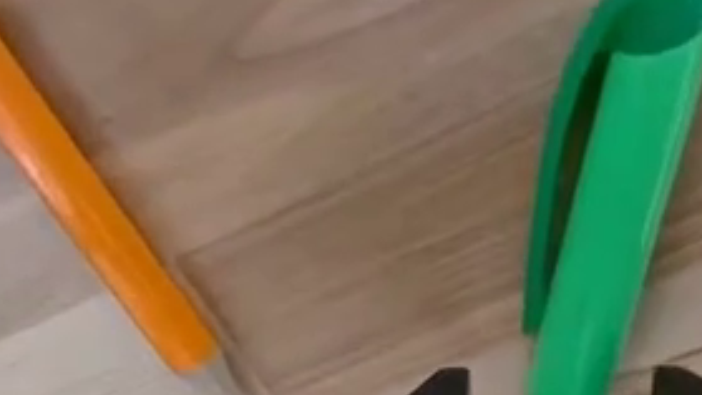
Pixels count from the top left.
What's the z-distance of pixel (x=650, y=210) from the camera? No need to be exact. Answer: 4 inches
Estimate how far from the lens pixel (x=106, y=172) is. No need to be exact. Answer: 5 inches
How far is pixel (x=690, y=295) away from pixel (x=106, y=172)? No need to be exact. Answer: 3 inches
i need the depth for pixel (x=119, y=64)
No need to be exact. Answer: 4 inches
How much distance separates the camera from pixel (x=139, y=69)? No need to be exact. Answer: 4 inches
What distance is pixel (x=265, y=215) from the camera at? No need to be exact. Answer: 5 inches
I'd like the distance from the camera to pixel (x=690, y=295). No need to be exact. Answer: 4 inches
